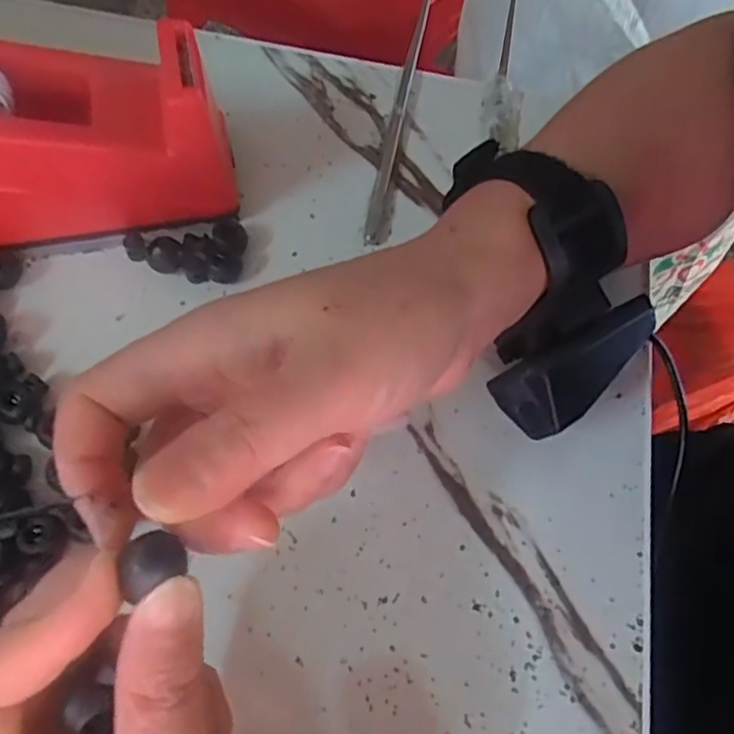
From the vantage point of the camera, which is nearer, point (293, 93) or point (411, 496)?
point (411, 496)

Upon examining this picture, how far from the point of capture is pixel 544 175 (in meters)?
0.224

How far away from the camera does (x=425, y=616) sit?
247 millimetres

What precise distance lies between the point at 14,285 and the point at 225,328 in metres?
0.161

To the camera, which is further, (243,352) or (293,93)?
(293,93)

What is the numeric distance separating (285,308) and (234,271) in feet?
0.407

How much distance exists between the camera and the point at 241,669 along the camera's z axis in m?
0.238

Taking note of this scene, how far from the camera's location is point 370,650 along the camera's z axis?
24.2 centimetres

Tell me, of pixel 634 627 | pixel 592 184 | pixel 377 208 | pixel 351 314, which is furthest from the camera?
pixel 377 208

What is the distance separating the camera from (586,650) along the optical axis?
245mm

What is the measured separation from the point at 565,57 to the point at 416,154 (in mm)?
253

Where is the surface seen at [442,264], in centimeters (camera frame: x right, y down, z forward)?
(2.2, -3.0, 19.5)

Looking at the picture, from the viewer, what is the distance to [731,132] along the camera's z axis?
0.895 ft

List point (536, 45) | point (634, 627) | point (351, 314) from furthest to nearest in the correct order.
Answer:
1. point (536, 45)
2. point (634, 627)
3. point (351, 314)

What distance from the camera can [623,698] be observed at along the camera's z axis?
239 millimetres

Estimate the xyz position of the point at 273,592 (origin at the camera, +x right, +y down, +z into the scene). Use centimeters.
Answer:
(-3.3, 8.0, 24.8)

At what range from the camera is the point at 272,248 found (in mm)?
306

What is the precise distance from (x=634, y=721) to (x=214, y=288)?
0.746 feet

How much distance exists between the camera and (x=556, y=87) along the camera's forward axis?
0.537 metres

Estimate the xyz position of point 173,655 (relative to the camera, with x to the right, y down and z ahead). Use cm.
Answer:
(-4.4, 6.6, 16.1)

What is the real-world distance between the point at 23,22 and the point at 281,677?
342 millimetres

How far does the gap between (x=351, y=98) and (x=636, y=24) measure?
21.6 cm

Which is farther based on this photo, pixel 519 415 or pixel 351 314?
pixel 519 415
